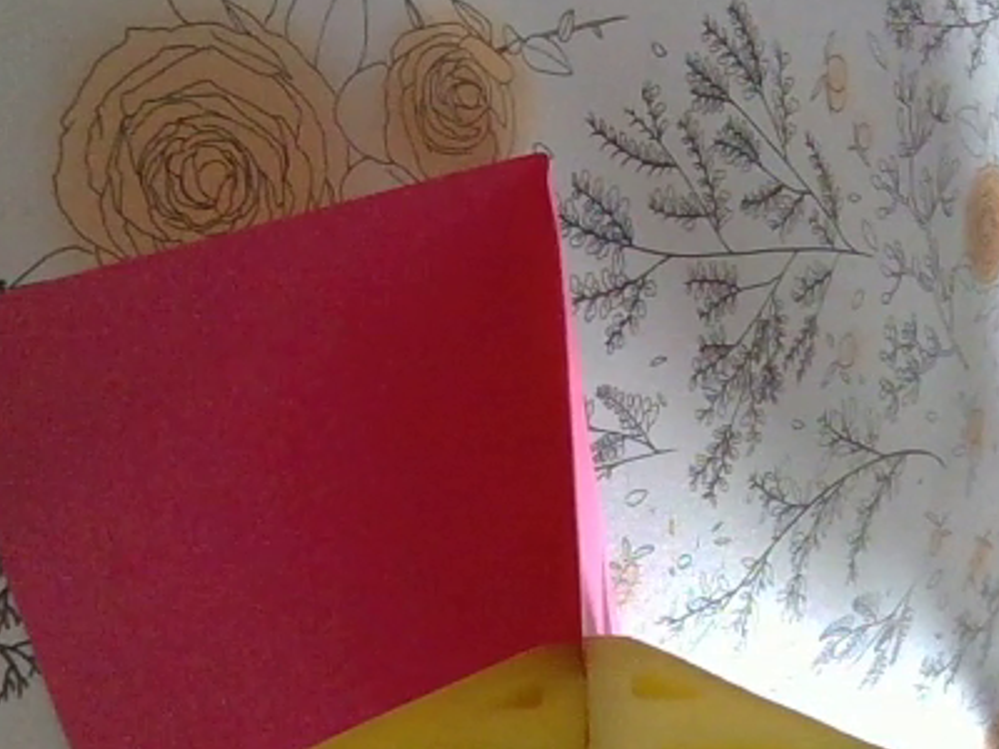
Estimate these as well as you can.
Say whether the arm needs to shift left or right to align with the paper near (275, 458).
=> Looks like left.
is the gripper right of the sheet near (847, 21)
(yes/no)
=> no
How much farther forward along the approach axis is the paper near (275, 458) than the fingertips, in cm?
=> Roughly 3.2 cm.
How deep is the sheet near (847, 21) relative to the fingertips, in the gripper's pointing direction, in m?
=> Still 0.179 m.
